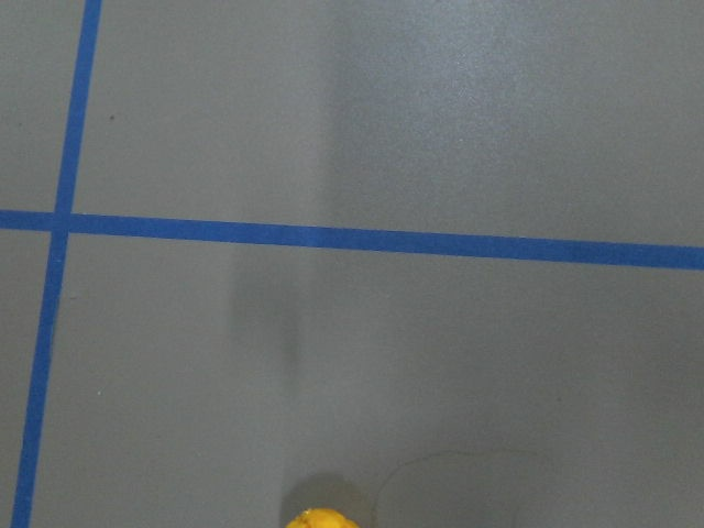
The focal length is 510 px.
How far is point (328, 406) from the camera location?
0.782ft

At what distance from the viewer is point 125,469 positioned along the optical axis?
0.248 metres

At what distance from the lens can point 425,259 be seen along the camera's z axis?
0.784 feet

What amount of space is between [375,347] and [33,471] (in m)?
0.185

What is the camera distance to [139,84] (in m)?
0.267

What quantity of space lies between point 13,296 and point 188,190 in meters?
0.109

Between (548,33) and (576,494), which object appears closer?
(576,494)

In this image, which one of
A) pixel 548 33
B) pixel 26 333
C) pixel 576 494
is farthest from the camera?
pixel 26 333

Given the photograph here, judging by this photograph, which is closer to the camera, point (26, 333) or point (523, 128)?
point (523, 128)

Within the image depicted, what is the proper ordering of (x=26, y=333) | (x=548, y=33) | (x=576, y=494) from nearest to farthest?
(x=576, y=494)
(x=548, y=33)
(x=26, y=333)

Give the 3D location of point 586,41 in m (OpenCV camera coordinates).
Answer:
(0.111, -0.104, 0.239)

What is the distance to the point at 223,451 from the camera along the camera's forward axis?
0.243 meters

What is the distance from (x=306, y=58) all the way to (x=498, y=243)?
0.133 metres

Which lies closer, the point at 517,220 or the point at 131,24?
the point at 517,220

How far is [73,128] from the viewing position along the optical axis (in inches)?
10.63

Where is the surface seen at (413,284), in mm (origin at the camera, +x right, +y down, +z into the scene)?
(29, 10, 239)

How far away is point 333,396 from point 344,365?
0.015m

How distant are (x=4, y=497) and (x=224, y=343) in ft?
0.456

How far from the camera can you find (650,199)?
0.749 feet

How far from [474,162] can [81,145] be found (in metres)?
0.203

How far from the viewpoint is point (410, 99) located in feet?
0.811

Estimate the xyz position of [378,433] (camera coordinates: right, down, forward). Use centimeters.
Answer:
(1.2, 7.9, 23.4)

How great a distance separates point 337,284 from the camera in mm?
243
